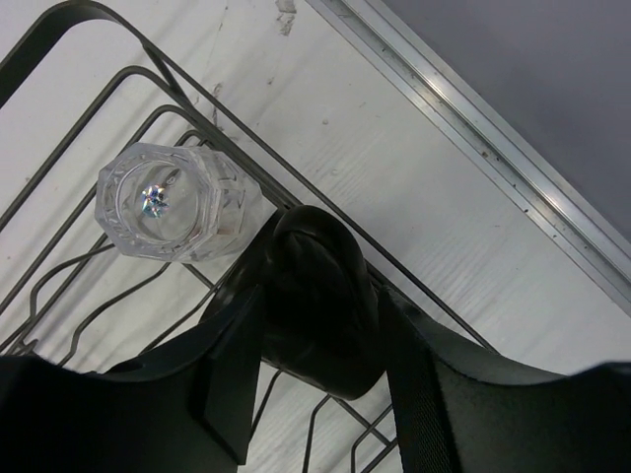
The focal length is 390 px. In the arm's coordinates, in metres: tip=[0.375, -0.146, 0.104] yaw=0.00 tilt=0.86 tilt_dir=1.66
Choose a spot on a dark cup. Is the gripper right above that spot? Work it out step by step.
Dark cup: at (314, 286)
Going straight down, the gripper lands at: (322, 285)
Offset right in the image ≈ -0.004 m
Offset up in the image ≈ 0.000 m
Image right, in the arm's axes = (cos(yaw), sin(yaw)) = (cos(0.00), sin(0.00)) = (1.000, 0.000)
Image up, in the arm's axes = (-sin(yaw), cos(yaw)) = (0.000, 1.000)
Move = offset right * image right + offset up * image up = -0.004 * (1.000, 0.000) + 0.000 * (0.000, 1.000) = (-0.004, 0.000) m
Target = tip + move = (0.375, -0.146) + (-0.004, 0.000) = (0.371, -0.146) m
Length of the move = sqrt((-0.004)^2 + 0.000^2) = 0.004 m
Lined up (within 0.02 m)? 0.004 < 0.02, so yes
